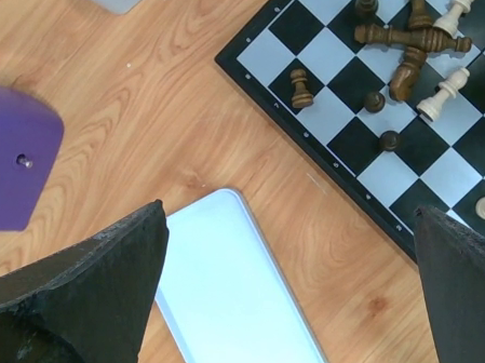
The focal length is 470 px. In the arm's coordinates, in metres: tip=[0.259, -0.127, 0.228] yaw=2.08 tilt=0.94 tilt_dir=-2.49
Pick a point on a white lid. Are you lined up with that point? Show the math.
White lid: pixel (245, 306)
Going straight down, the gripper lands at: (340, 193)
Error right in the image ≈ -0.074 m
Error up in the image ≈ -0.092 m
Image right, in the arm's axes = (cos(yaw), sin(yaw)) = (cos(2.08), sin(2.08)) = (-0.487, 0.873)
Image up, in the arm's axes = (-sin(yaw), cos(yaw)) = (-0.873, -0.487)
Move = error right × image right + error up × image up = -0.074 × (-0.487, 0.873) + (-0.092) × (-0.873, -0.487) = (0.116, -0.020) m
New position = tip + move = (0.259, -0.127) + (0.116, -0.020) = (0.375, -0.147) m
Length of the move = √(0.116² + (-0.020)²) = 0.118 m
Lined up (within 0.02 m)? 0.118 ≥ 0.02, so no
